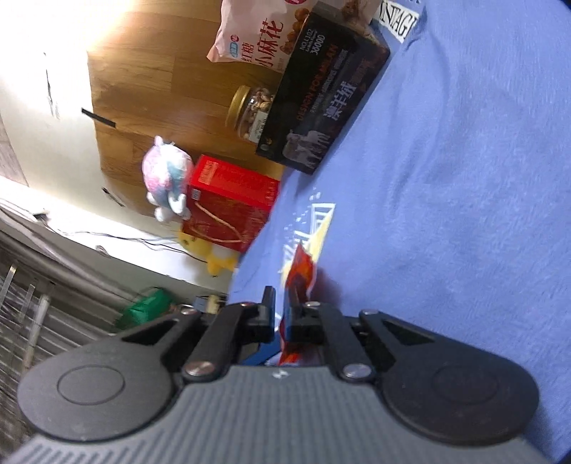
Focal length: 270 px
How much farther the spot at pixel <220, 147> is than the wooden headboard at pixel <142, 89> from the camera: 12.5 cm.
Measured from the camera, the plush toy at pixel <167, 182> is 50.8 cm away.
Depth-wise, of the red gift box at pixel <228, 203> and the spot at pixel <349, 45>, the nearer is the spot at pixel <349, 45>.
In camera coordinates, the spot at pixel <320, 102> has a depth of 24.6 cm.
